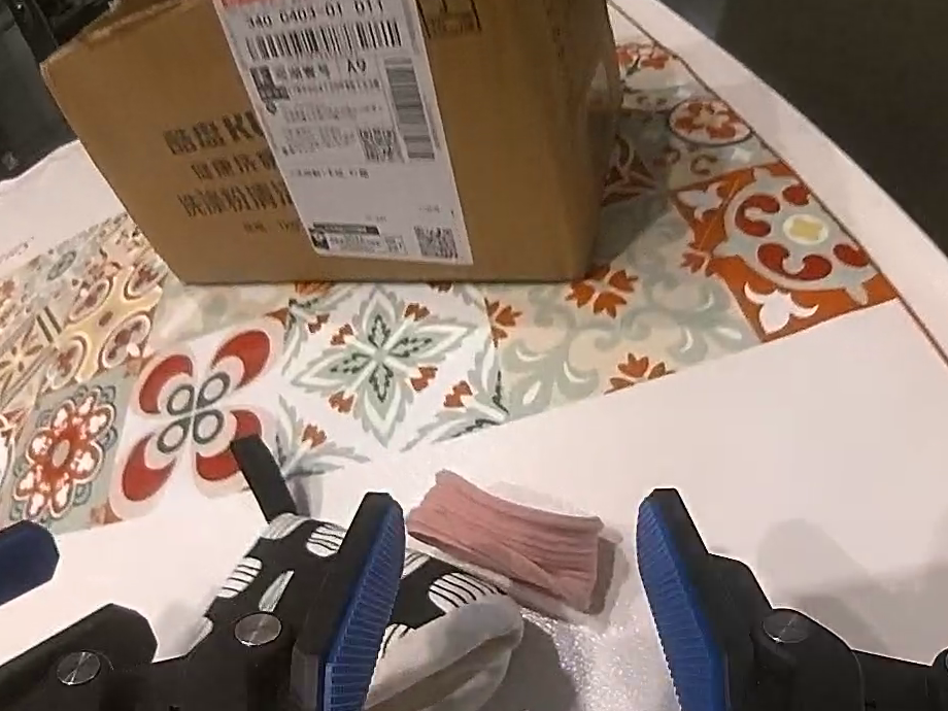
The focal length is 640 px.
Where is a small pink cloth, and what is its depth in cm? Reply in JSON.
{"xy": [551, 553], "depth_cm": 15.5}
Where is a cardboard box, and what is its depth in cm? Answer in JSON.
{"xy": [374, 83], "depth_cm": 19.2}
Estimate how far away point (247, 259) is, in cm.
28.2
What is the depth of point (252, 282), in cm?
30.0
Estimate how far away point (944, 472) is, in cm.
16.2
